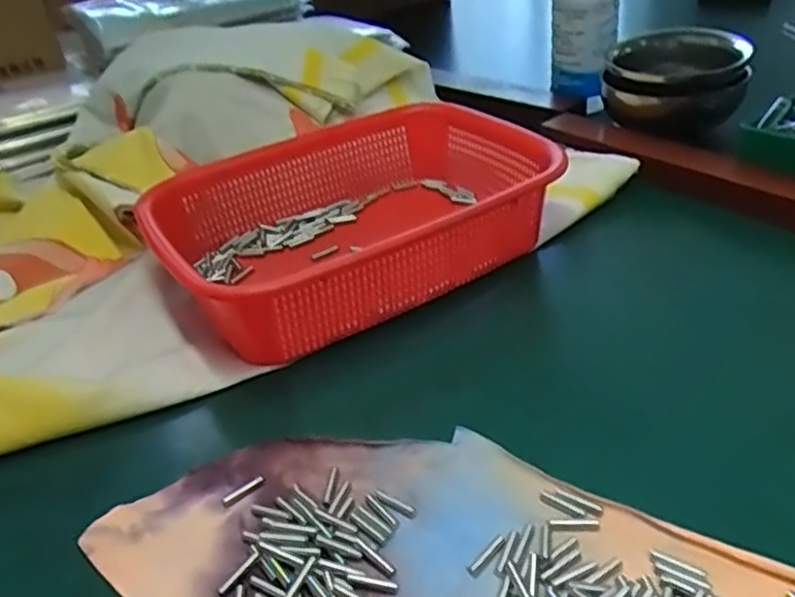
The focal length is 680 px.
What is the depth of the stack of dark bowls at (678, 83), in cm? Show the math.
Endpoints: (602, 74), (752, 74)
True size ≈ 14.3 cm
Size in the image = 752 - 602 = 150 px
Distance = focal length * true size / size in the image = 680 * 14.3 / 150 = 64.8 cm
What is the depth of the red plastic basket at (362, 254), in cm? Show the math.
Endpoints: (185, 290), (545, 137)
True size ≈ 29.9 cm
Size in the image = sqrt((545 - 185)^2 + (290 - 137)^2) = 391 px
Distance = focal length * true size / size in the image = 680 * 29.9 / 391 = 52.0 cm
